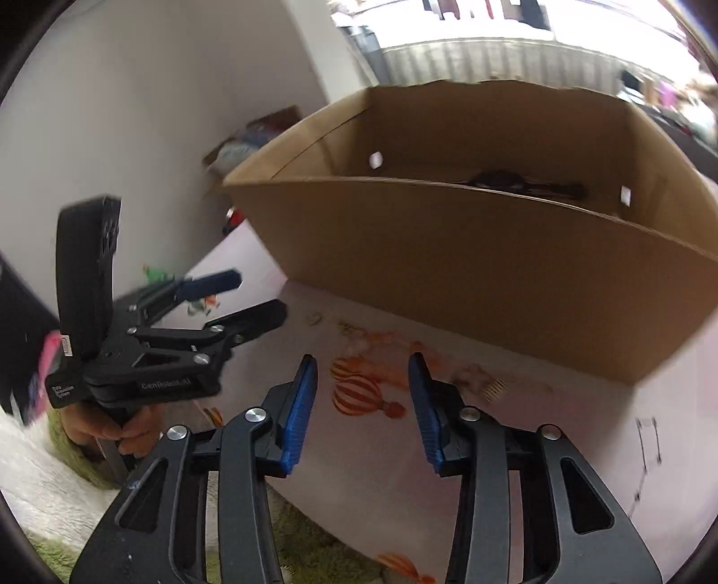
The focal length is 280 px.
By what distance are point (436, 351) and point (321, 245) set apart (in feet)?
0.304

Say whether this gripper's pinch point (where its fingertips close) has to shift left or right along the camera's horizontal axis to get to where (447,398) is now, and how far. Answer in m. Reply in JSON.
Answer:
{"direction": "right", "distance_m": 0.027}

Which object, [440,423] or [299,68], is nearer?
[440,423]

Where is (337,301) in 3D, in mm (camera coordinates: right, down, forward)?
(-18, 1, 202)

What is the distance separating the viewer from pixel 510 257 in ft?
0.320

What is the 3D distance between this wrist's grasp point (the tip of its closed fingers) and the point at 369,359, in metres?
0.037

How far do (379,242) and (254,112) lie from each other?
127.4cm

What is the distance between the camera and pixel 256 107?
3.092ft

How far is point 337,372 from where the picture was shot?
6.57 inches

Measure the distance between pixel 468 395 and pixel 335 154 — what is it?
0.250 meters

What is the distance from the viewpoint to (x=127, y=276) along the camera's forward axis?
36.56 inches

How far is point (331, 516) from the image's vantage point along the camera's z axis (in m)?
0.113

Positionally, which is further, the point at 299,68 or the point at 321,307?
the point at 299,68

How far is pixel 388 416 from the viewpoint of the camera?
0.141 metres

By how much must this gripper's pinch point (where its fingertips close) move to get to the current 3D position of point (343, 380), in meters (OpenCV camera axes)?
(-0.013, 0.012, 0.033)

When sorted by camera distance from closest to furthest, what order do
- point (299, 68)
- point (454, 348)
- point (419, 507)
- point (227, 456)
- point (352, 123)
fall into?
point (227, 456) → point (419, 507) → point (454, 348) → point (352, 123) → point (299, 68)

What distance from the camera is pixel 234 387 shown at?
0.181m

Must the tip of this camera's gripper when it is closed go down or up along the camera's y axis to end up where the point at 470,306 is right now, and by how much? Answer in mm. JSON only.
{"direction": "up", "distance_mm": 33}

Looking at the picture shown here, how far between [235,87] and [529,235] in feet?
4.492

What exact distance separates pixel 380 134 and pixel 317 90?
777 mm

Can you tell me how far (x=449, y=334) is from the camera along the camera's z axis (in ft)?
0.526

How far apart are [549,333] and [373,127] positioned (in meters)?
0.295

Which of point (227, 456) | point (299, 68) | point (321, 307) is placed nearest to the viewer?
point (227, 456)

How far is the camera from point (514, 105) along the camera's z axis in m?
0.197

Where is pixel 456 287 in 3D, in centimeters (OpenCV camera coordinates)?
(4.6, -0.6, 13.0)

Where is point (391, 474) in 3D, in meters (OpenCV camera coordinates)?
(0.015, 0.089, 0.121)

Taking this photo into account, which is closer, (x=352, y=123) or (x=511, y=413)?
(x=511, y=413)
